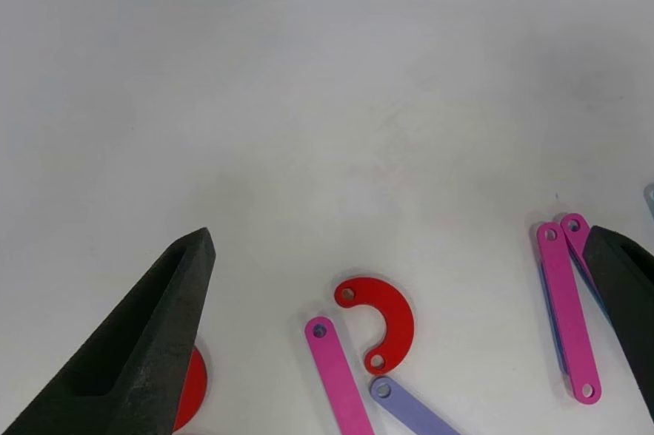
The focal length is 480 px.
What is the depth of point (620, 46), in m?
0.392
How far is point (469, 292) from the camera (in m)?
0.343
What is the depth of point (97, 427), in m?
0.070
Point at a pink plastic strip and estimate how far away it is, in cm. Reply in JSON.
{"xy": [552, 243], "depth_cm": 34.5}
